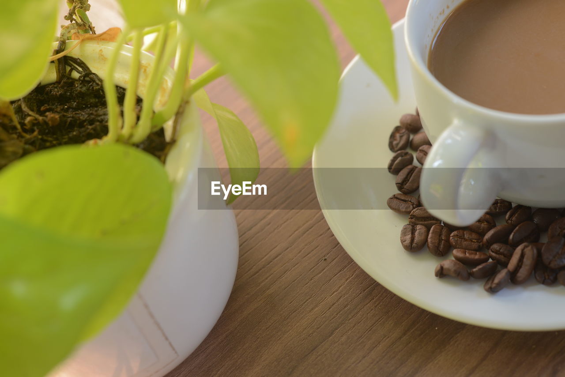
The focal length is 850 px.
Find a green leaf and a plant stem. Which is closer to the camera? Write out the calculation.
Green leaf: pixel (233, 141), depth ≈ 23.9 cm
Plant stem: pixel (151, 89), depth ≈ 20.5 cm
Compare the depths: 20.5 < 23.9
Answer: plant stem
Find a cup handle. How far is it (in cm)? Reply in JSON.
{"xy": [458, 177], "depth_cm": 22.3}
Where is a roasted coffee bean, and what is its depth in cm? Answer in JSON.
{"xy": [522, 263], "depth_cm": 23.7}
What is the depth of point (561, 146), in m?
0.222
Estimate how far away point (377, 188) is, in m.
0.274
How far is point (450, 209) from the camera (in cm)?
22.7
